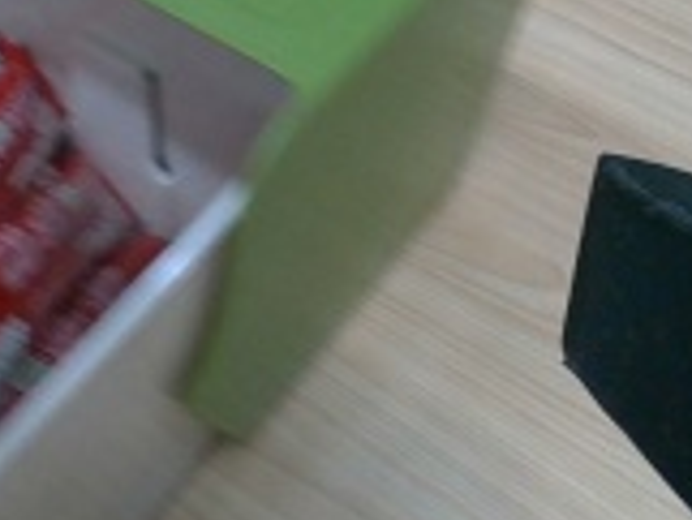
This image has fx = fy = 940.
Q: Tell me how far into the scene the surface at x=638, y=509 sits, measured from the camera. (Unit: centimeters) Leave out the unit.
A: 26.2
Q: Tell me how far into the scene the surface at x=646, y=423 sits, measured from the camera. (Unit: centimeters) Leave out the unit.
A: 9.6
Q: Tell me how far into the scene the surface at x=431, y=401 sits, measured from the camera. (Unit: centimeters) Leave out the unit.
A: 26.8
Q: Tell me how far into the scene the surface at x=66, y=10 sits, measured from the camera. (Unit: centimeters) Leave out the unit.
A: 21.7
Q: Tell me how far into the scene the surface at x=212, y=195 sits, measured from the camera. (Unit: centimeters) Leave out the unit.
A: 24.0
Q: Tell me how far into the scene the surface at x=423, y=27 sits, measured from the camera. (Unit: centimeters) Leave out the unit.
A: 18.0
